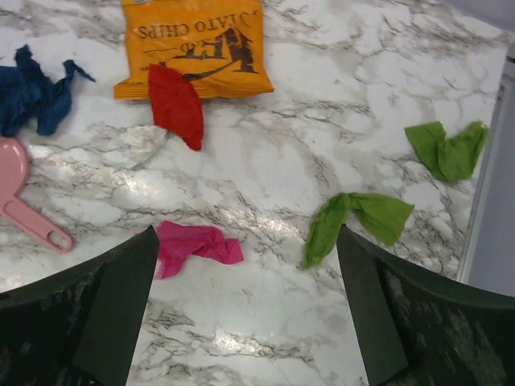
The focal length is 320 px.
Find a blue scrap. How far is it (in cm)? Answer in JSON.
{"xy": [29, 96], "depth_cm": 32.2}
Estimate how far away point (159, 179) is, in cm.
35.6
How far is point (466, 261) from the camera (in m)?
0.41
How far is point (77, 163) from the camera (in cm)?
34.5
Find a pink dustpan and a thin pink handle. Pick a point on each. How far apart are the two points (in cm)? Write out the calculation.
Pink dustpan: pixel (14, 165), depth: about 33.1 cm
Thin pink handle: pixel (17, 211), depth: about 33.0 cm
Offset in the image plane: about 4.9 cm
Depth offset = 33.1 - 33.0 = 0.1 cm
Total distance = sqrt(offset in the image plane^2 + depth offset^2) = sqrt(4.9^2 + 0.1^2) = 4.9 cm
